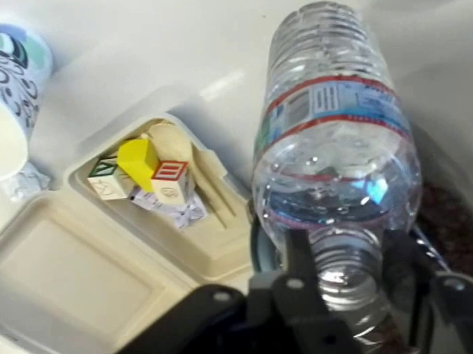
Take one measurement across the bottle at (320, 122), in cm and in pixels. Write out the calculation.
Real size ≈ 5.8 cm
Endpoints: (259, 130), (401, 113)
Size in the image = √((401 − 259)² + (130 − 113)²) = 143 px
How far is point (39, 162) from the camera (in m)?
0.507
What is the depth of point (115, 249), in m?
0.572
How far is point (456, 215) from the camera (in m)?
0.390
